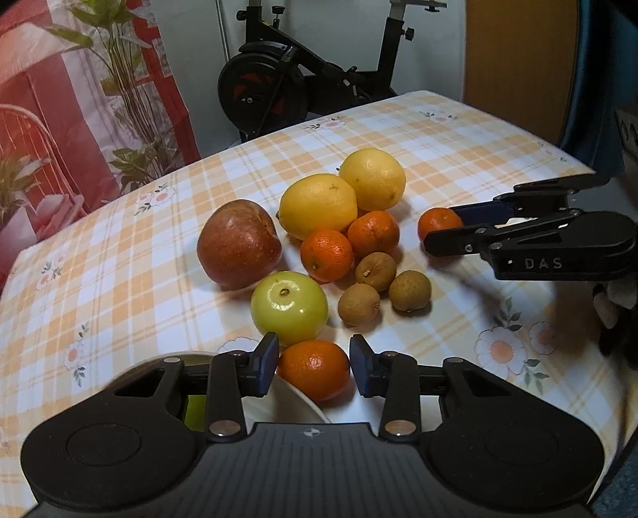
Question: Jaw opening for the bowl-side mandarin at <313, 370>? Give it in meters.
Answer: 0.036 meters

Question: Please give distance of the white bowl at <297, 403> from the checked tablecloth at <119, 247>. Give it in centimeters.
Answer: 28.6 centimeters

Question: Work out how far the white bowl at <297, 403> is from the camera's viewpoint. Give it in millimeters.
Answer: 138 millimeters

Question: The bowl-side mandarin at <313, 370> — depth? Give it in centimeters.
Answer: 14.1 centimeters

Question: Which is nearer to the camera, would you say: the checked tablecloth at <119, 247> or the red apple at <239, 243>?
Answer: The red apple

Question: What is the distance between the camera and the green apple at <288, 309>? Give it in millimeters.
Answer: 168 millimeters

